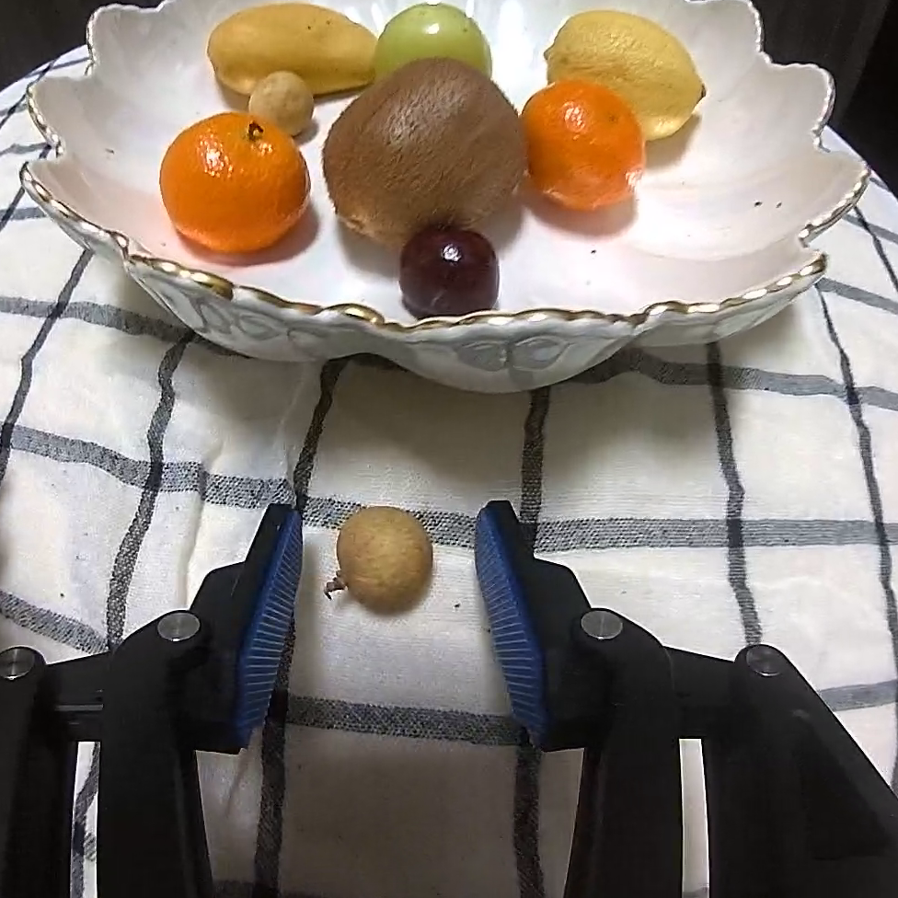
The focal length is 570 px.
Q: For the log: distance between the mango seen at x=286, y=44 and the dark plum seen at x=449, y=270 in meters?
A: 0.137
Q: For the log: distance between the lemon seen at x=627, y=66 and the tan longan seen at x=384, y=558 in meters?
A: 0.181
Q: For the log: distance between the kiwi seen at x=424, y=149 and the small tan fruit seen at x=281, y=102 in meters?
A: 0.085
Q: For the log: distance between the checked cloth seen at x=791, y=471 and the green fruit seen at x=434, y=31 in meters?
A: 0.199
